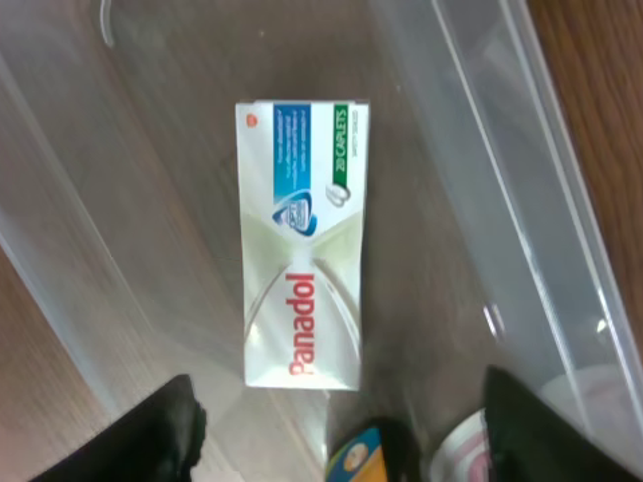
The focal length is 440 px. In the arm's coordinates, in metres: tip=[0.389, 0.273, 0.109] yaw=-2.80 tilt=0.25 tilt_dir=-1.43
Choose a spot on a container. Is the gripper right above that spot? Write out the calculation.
Container: at (74, 94)
Where the gripper would land: (312, 285)
Error right in the picture: about -0.107 m
Error up in the picture: about 0.079 m
Picture right, in the arm's axes = (cos(yaw), sin(yaw)) = (cos(-2.80), sin(-2.80)) = (-0.942, -0.335)
Picture up, in the arm's axes = (-sin(yaw), cos(yaw)) = (0.335, -0.942)
Move = error right * picture right + error up * picture up = -0.107 * (-0.942, -0.335) + 0.079 * (0.335, -0.942) = (0.127, -0.039) m
New position = tip + move = (0.389, 0.273) + (0.127, -0.039) = (0.516, 0.234) m
Distance to move = sqrt(0.127^2 + (-0.039)^2) = 0.133 m
Lined up (within 0.02 m)? 0.133 >= 0.02, so no
